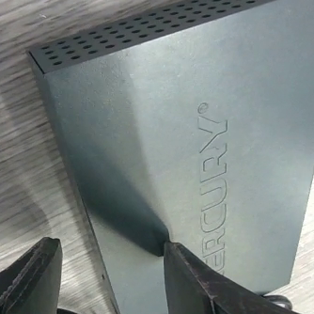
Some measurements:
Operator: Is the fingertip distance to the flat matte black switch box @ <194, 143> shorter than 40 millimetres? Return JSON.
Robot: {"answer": false}
